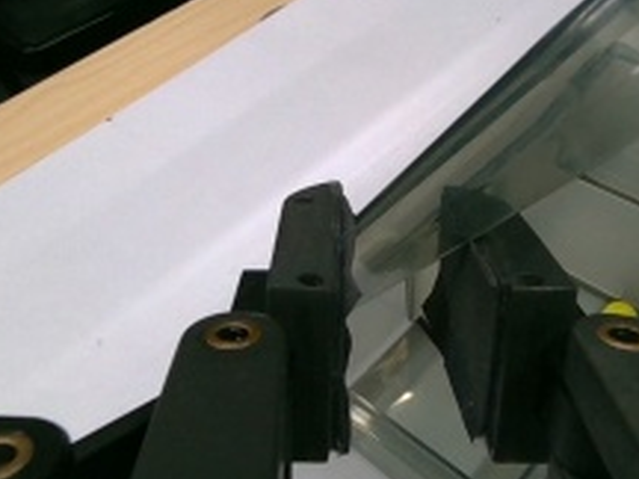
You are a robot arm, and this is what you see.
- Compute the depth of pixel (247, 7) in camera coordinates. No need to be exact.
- 43 centimetres
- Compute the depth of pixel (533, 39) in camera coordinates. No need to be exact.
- 33 centimetres
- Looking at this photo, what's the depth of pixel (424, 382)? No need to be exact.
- 20 centimetres
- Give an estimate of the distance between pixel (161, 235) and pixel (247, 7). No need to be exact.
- 23 centimetres
